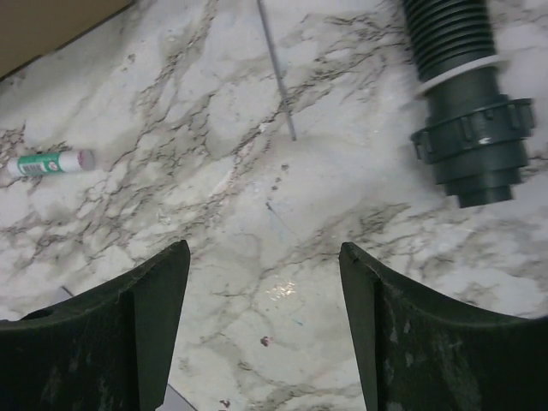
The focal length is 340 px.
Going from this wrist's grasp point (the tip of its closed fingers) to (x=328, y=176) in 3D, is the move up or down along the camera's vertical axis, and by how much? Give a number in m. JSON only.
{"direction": "up", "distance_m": 0.044}

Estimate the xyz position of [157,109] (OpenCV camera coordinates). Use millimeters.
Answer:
(-105, -87, 293)

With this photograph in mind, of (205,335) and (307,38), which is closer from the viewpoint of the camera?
(307,38)

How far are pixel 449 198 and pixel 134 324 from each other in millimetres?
236

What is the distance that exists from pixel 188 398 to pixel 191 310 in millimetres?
93

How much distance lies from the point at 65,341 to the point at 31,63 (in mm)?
354

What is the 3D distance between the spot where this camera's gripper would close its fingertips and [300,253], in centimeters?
13.7

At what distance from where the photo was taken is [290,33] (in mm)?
260

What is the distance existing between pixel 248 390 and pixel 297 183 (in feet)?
0.653

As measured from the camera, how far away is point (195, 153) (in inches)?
11.45

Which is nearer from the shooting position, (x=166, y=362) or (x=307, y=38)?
(x=166, y=362)

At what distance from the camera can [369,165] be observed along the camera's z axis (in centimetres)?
26.1

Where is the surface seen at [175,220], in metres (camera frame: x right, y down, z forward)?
(-0.092, 0.011, 0.304)

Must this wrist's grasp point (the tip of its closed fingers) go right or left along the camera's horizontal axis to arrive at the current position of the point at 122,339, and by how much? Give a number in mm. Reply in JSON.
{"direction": "left", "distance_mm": 34}

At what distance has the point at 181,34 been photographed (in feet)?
0.917

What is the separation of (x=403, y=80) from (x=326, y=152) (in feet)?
0.254

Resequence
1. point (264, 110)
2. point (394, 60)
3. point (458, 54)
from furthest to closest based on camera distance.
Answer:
point (264, 110), point (394, 60), point (458, 54)

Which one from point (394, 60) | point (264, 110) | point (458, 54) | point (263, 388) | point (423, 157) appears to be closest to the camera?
point (458, 54)

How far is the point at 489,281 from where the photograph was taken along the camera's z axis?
25.3cm

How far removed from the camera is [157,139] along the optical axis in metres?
0.297

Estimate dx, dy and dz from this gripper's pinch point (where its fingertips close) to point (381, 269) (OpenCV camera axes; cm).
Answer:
(4.0, 0.1, -3.9)

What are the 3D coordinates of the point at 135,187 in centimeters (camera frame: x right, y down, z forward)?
(-13.0, -1.8, 30.8)

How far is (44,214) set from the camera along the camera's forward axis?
0.335 meters

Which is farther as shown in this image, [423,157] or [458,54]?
[423,157]

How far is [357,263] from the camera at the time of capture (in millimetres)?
120

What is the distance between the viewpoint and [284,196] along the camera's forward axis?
279mm

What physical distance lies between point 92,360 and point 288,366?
0.256 metres
